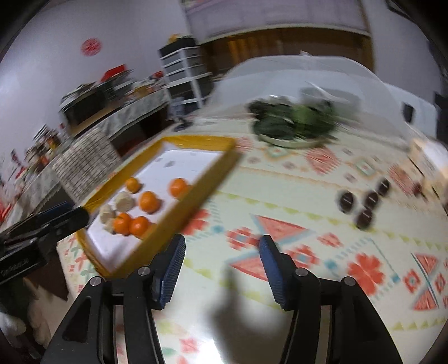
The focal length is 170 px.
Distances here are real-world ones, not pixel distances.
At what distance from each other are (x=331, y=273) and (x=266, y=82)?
56.4 centimetres

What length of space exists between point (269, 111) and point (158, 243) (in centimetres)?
34.6

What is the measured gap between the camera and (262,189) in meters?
0.261

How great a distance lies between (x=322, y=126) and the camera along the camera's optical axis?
27.9cm

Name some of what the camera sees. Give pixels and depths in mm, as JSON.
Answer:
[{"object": "table", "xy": [280, 174], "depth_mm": 278}]

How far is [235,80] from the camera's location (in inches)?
19.00

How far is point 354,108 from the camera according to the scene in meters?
0.300

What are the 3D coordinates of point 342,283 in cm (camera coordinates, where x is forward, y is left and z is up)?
(6.1, -6.0, -4.5)

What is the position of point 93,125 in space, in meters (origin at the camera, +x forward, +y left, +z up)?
(1.008, 1.006, 0.537)

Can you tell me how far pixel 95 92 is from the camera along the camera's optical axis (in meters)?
0.920

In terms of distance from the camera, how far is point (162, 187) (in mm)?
325

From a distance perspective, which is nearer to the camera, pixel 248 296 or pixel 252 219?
pixel 248 296

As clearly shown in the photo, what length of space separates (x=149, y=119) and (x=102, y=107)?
0.651 meters

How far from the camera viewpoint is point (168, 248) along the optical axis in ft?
0.326

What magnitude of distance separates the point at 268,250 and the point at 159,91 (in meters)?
1.772

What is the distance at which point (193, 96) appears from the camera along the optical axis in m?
1.359

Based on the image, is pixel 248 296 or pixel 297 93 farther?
pixel 297 93

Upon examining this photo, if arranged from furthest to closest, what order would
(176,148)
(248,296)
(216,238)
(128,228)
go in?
(176,148) → (128,228) → (216,238) → (248,296)
